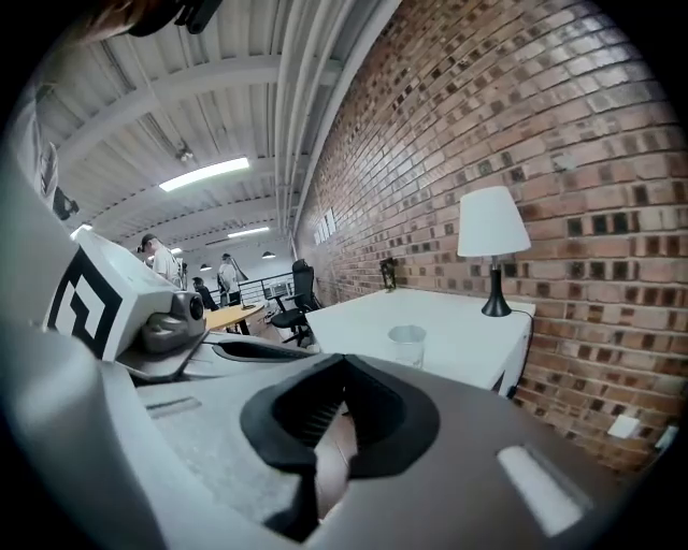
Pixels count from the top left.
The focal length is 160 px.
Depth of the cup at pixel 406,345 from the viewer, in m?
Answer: 0.26m.
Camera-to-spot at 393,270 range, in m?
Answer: I'd estimate 1.03m.
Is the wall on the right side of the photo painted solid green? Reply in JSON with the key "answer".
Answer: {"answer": "no"}
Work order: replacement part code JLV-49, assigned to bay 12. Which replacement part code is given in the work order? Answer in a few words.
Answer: Part code JLV-49
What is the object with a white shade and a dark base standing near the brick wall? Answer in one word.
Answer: Lamp
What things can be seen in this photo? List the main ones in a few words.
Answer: Gripper, table, clear cup, lamp, office chair, people, brick wall
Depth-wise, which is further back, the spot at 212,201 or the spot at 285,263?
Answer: The spot at 285,263 is further.
